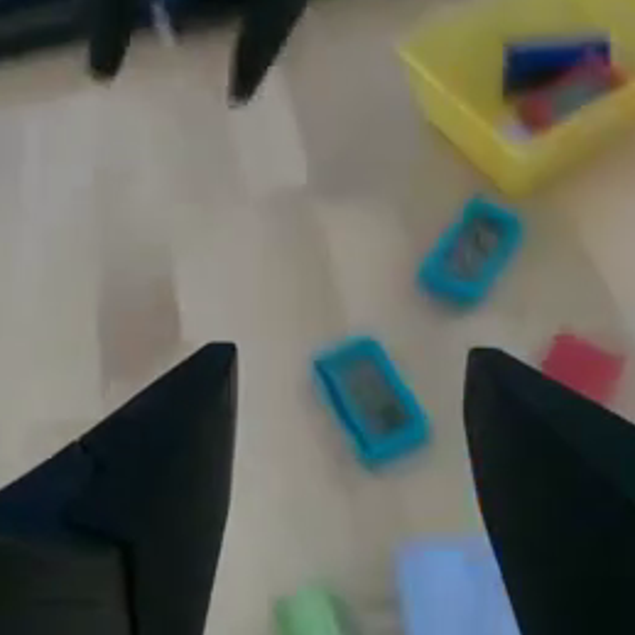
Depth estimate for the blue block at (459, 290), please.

42.6 cm.

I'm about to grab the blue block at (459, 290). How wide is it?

3.6 cm.

